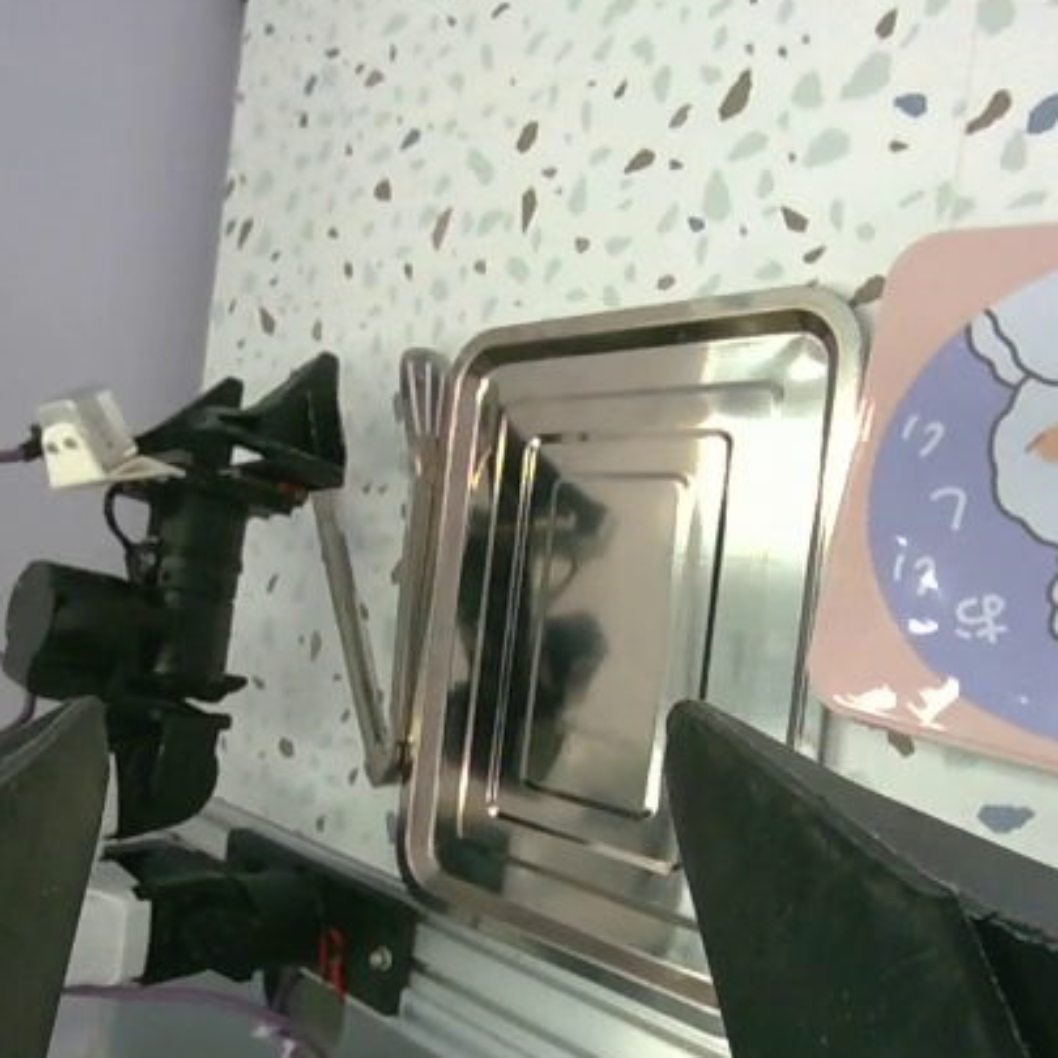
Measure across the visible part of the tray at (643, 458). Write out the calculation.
True size ≈ 34.0 cm
Opposite edges: (585, 964), (662, 308)
Size in pixels = √((662 − 585)² + (964 − 308)²) = 661 px
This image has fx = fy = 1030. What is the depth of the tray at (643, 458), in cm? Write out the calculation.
Depth = focal length × true size / size in pixels = 1030 × 34.0 / 661 = 53.0 cm
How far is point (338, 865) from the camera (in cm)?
69.4
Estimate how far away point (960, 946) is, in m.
0.073
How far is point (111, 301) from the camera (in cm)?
86.7
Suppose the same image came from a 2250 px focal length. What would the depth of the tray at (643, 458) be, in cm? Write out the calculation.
Depth = focal length × true size / size in pixels = 2250 × 34.0 / 661 = 115.7 cm
